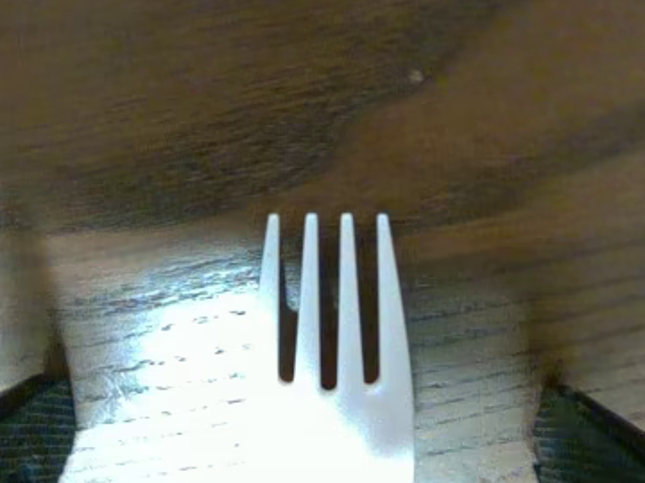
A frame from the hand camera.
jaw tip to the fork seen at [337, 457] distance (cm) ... 1
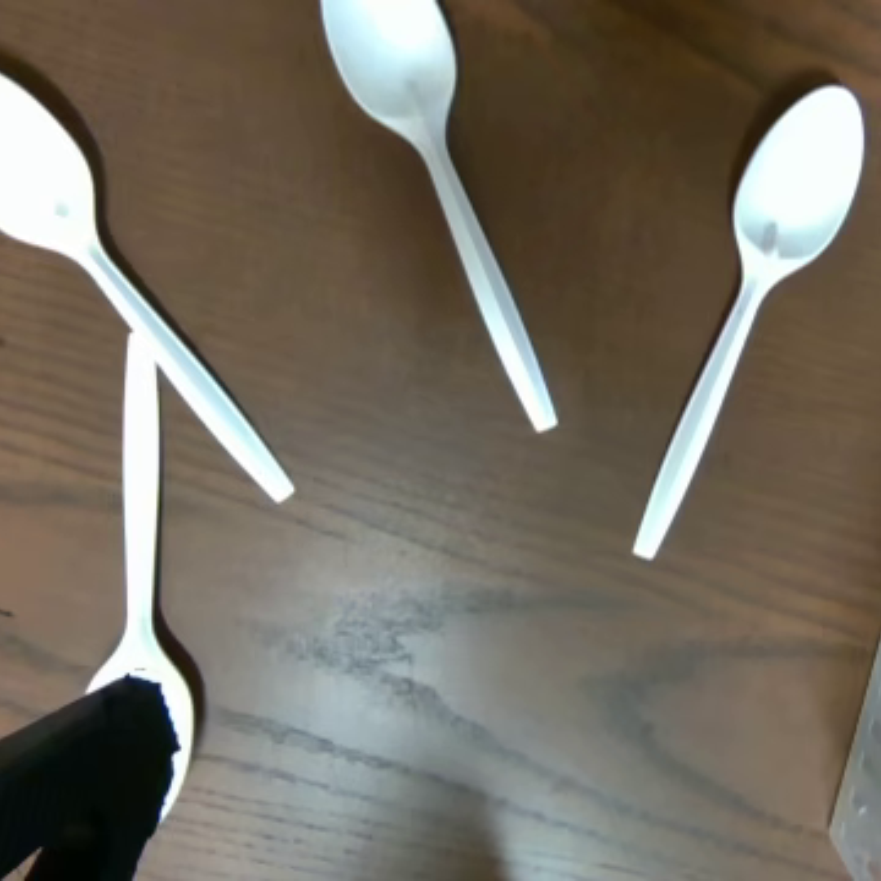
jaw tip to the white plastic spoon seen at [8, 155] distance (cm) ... 26
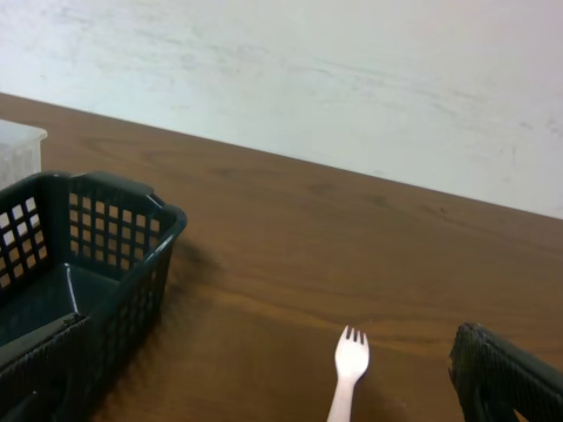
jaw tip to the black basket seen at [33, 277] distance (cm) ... 29
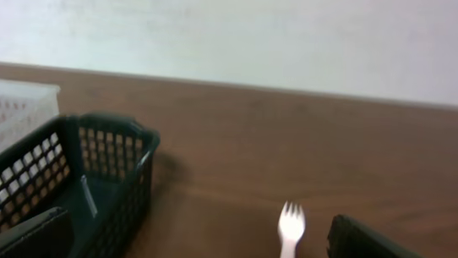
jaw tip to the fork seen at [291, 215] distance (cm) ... 24
